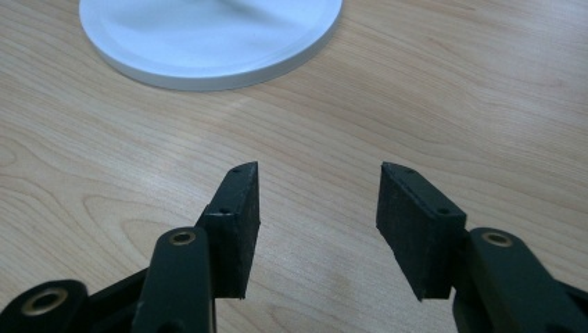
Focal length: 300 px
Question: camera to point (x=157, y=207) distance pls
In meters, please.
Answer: Roughly 0.162 meters.

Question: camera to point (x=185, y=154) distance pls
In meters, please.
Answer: Roughly 0.179 meters.

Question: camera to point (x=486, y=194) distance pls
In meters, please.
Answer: Roughly 0.169 meters.

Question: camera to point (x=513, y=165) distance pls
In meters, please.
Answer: Roughly 0.179 meters.

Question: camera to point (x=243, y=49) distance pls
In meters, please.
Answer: Roughly 0.210 meters.

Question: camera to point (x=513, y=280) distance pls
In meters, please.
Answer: Roughly 0.054 meters.

